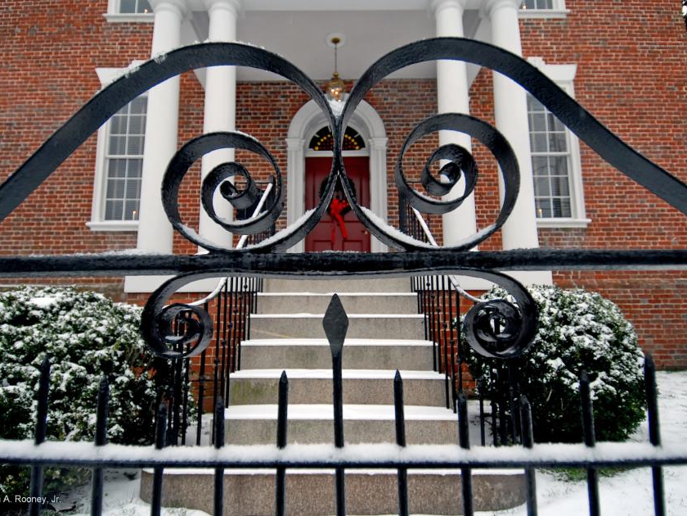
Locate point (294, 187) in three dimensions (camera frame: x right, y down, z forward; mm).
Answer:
(-970, -1396, 9221)

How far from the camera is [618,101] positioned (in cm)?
872

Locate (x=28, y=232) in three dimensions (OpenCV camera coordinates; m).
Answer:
(-5.72, -0.47, 8.39)

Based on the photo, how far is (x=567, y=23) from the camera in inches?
355

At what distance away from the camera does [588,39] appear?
894 centimetres

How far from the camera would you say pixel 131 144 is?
9008 millimetres

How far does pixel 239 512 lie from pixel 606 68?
9.72m

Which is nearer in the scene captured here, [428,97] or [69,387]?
[69,387]

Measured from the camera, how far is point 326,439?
3.36 metres

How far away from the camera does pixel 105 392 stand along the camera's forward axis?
87cm

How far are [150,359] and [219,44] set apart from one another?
3505 mm

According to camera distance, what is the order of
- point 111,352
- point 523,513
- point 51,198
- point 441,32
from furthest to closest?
point 51,198 → point 441,32 → point 111,352 → point 523,513

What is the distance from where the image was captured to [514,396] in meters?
2.51

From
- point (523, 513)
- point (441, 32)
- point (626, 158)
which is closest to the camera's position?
point (626, 158)

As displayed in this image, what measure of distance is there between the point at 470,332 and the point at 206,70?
7.35m

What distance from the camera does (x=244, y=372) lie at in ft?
13.2

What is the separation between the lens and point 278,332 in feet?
15.9

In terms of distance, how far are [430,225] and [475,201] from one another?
88 cm

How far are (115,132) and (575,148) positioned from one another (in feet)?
29.0

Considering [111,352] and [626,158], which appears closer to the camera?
[626,158]

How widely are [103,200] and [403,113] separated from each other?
601cm

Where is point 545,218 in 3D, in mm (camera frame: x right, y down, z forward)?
(3770, -741, 8626)
